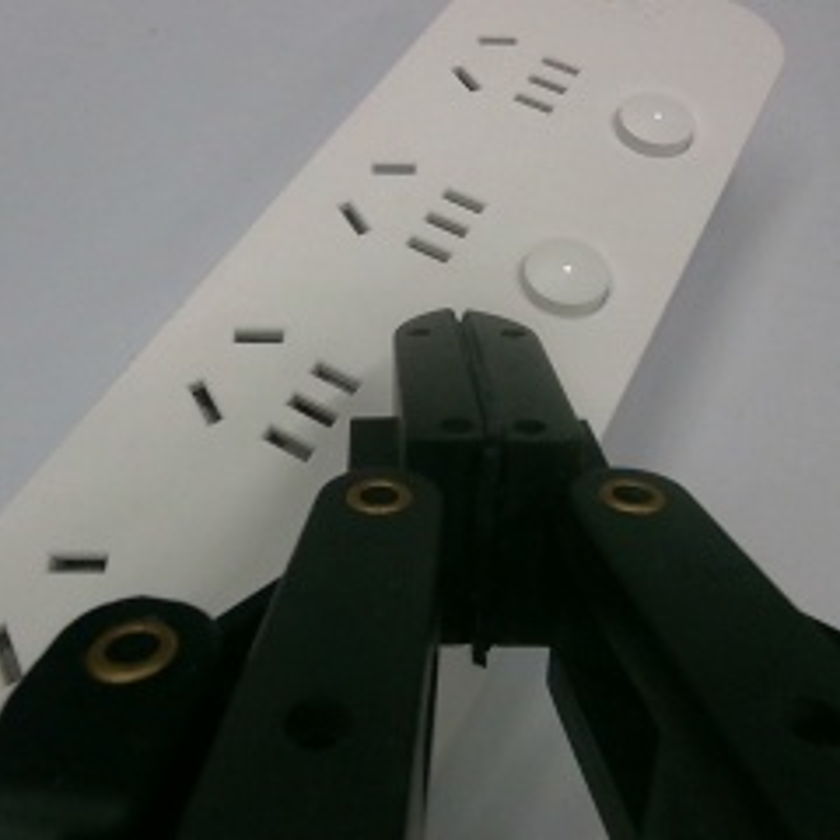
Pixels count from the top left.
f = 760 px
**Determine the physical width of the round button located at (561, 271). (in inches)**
Approximately 0.6 inches

